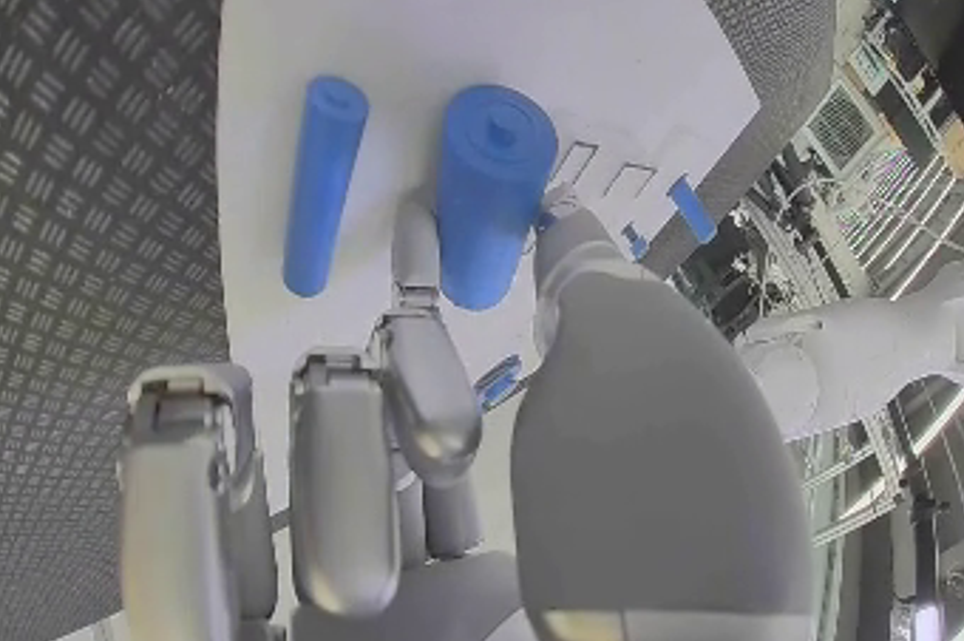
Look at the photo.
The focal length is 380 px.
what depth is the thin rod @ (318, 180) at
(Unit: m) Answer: ~0.078m.
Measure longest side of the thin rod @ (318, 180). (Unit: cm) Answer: ~4.8cm.
